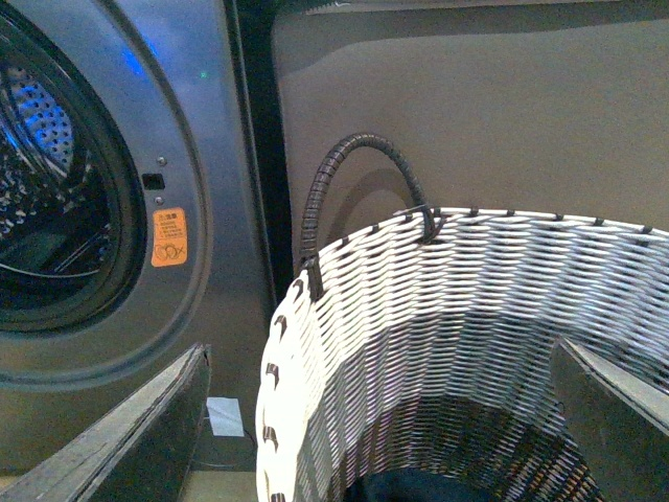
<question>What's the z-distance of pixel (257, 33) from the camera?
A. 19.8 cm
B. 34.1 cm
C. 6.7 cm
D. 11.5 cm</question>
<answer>B.</answer>
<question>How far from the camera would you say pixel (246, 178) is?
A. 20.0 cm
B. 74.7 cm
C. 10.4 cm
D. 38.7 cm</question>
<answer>D.</answer>
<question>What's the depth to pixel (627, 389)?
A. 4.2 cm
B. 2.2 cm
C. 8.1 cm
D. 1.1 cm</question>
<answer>C.</answer>
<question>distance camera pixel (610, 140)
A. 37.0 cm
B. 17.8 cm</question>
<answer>A.</answer>
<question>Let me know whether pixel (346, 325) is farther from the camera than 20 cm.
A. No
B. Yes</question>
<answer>B.</answer>
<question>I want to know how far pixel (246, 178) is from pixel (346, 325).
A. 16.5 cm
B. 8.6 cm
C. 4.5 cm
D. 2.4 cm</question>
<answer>A.</answer>
